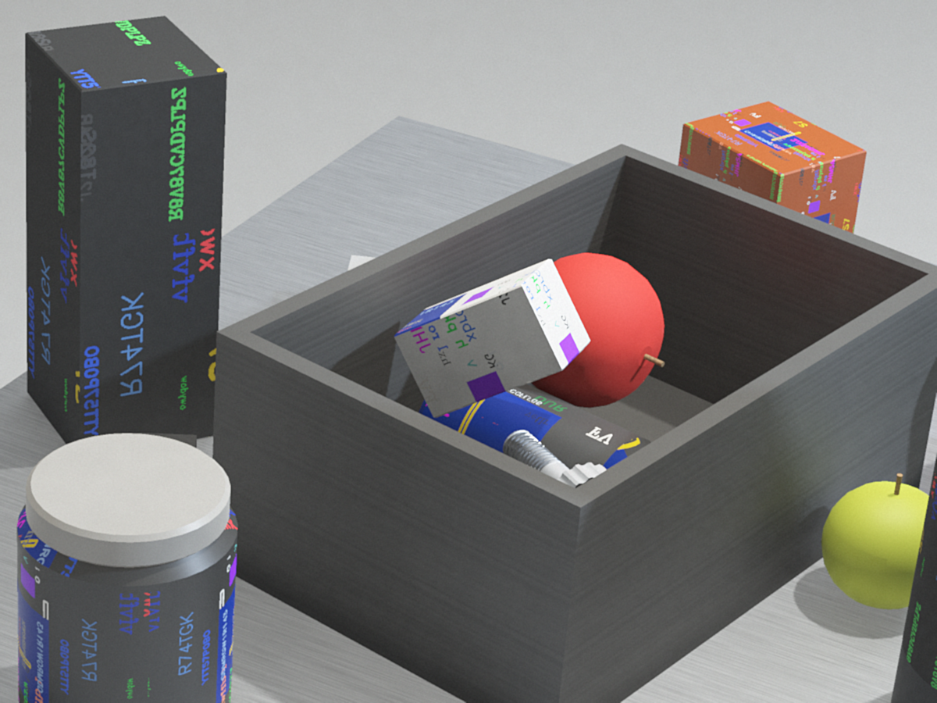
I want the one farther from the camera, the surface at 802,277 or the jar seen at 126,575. The surface at 802,277
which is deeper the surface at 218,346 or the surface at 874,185 The surface at 874,185
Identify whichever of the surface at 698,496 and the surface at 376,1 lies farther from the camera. The surface at 376,1
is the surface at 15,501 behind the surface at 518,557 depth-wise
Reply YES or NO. YES
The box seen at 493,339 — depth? 1188 mm
